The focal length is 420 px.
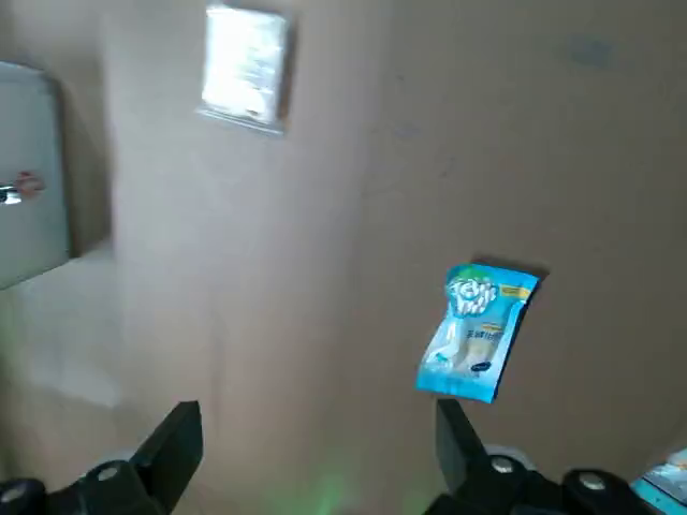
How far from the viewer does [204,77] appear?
44.3cm

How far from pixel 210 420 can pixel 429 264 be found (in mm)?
419

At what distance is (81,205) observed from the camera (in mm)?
545

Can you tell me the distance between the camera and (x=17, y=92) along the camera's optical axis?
1.474ft

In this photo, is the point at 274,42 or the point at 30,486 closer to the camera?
the point at 30,486

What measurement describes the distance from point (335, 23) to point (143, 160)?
0.28 metres

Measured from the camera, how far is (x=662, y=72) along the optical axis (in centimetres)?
34.5

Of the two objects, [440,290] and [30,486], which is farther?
[440,290]

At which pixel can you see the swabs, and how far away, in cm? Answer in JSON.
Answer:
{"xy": [478, 332], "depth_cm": 45.7}

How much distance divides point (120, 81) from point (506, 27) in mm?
409

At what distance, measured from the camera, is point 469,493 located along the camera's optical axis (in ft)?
0.28

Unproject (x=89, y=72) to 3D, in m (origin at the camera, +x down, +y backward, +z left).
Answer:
(-0.215, -0.473, 0.293)

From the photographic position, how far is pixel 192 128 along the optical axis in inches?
18.36

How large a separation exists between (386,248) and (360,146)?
0.373 feet

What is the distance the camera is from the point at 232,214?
49.3 cm

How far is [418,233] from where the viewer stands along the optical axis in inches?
17.58

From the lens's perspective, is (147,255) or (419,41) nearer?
(419,41)

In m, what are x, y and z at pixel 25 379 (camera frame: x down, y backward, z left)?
(0.206, -0.707, 0.548)
